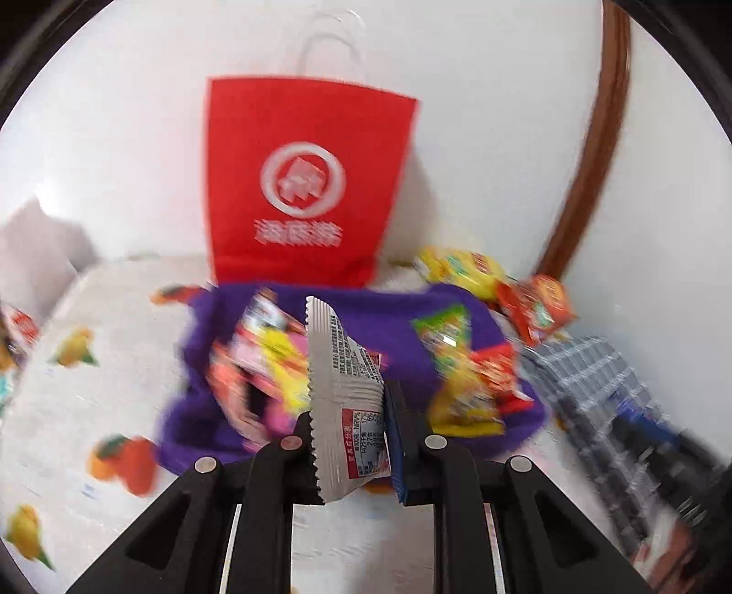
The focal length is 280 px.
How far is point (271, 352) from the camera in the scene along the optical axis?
0.687 ft

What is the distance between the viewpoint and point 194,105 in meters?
0.25

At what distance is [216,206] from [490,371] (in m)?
0.34

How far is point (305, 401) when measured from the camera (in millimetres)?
172

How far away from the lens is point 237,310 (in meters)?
0.29

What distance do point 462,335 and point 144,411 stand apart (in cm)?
32.2

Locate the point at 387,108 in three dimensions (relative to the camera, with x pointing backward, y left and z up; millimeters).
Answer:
(-235, -26, 220)

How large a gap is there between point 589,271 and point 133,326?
33.25 inches

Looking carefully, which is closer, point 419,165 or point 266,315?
point 266,315

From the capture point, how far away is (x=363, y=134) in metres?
0.25

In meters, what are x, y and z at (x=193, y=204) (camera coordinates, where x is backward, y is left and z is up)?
(-0.355, 0.262, 0.175)

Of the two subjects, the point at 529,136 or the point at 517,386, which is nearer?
the point at 517,386

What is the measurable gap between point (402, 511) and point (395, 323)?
0.718 feet

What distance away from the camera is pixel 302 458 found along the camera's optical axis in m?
0.07

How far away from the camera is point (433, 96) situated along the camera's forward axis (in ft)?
1.05

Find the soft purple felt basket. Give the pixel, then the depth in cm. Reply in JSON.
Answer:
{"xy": [402, 319], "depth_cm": 35.0}

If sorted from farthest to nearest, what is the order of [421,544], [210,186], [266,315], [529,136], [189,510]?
1. [529,136]
2. [210,186]
3. [266,315]
4. [421,544]
5. [189,510]

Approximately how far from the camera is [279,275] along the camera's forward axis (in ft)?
1.14
